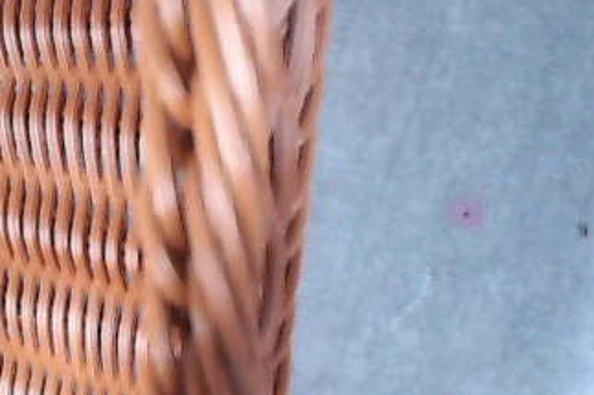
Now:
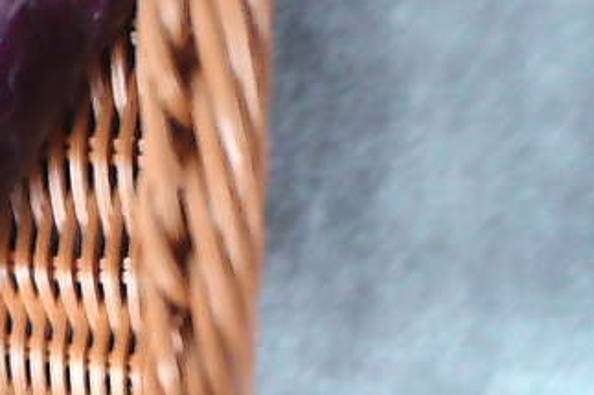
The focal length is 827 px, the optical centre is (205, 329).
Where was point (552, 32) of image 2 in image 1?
out of view
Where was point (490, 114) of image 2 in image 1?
out of view
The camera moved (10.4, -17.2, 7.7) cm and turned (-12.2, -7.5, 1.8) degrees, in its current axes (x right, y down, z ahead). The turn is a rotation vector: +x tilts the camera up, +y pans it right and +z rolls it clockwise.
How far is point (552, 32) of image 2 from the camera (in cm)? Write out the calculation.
Same point in image 1: out of view, so can't triangulate
Estimated depth ≈ 13.4 cm
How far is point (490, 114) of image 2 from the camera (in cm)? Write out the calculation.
Same point in image 1: out of view, so can't triangulate
Estimated depth ≈ 14.1 cm
